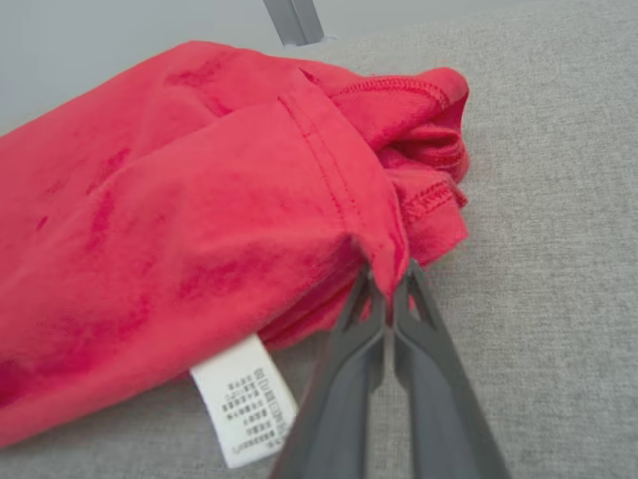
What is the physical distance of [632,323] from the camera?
115 mm

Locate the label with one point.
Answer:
(244,399)

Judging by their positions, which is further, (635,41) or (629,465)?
(635,41)

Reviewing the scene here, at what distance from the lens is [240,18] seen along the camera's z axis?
0.632m

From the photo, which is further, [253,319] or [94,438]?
[94,438]

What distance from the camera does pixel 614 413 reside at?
0.105 meters

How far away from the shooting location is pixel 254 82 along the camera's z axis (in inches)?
8.68

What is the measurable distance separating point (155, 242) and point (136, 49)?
0.713 metres

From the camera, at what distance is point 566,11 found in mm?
244

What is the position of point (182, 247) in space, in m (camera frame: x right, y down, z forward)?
(-0.040, 0.002, 0.126)

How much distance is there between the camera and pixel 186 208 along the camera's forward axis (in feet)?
0.420

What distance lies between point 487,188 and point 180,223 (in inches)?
4.79

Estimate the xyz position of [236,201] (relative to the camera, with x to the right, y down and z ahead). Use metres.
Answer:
(-0.024, -0.011, 0.124)

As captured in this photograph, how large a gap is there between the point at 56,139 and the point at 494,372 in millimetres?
248

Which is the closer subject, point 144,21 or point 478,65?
point 478,65

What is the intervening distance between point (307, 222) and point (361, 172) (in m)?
0.021

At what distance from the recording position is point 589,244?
0.136m

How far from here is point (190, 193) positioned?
0.422ft
